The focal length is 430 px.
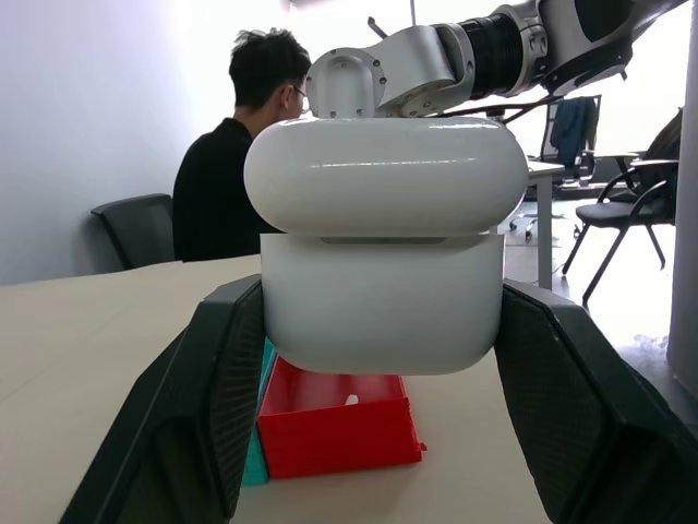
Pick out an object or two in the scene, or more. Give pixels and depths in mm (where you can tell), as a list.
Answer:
- case (382, 250): 86 mm
- seated person (214, 191)

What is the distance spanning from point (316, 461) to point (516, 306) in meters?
0.165

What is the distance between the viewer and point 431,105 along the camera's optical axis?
316 millimetres

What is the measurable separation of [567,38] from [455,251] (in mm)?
279

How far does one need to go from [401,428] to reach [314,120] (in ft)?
0.543

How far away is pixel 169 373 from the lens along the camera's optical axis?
65 mm

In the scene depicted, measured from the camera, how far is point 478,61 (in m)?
0.301

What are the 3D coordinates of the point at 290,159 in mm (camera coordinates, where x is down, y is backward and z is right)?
(-19, -79, -10)

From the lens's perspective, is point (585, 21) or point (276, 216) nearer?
point (276, 216)

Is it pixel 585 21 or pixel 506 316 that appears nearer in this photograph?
pixel 506 316

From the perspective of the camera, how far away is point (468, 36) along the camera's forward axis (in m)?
0.299

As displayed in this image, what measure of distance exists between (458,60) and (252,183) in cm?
26.5

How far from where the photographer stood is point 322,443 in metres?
0.211

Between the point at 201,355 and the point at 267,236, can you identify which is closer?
the point at 201,355

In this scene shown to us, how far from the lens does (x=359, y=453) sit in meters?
0.212

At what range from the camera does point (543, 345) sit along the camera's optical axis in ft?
0.243

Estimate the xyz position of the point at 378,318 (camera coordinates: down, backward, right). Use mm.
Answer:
(11, -86, 6)

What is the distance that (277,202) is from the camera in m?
0.080
